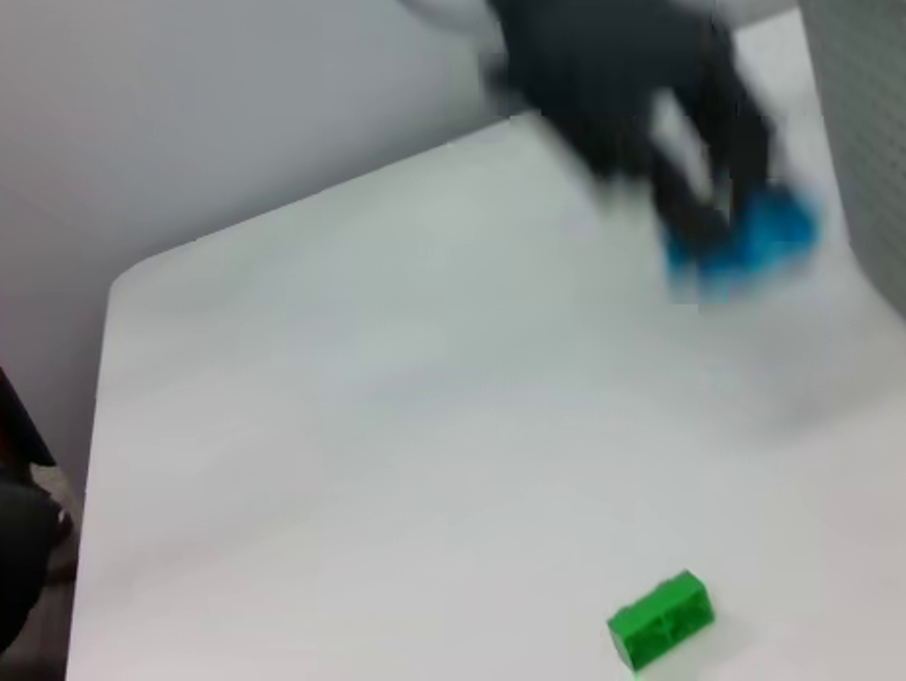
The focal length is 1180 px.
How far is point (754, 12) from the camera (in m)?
0.815
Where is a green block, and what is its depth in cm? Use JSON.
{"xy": [667, 617], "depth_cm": 37.0}
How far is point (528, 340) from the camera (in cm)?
54.4
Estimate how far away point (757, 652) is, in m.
0.362
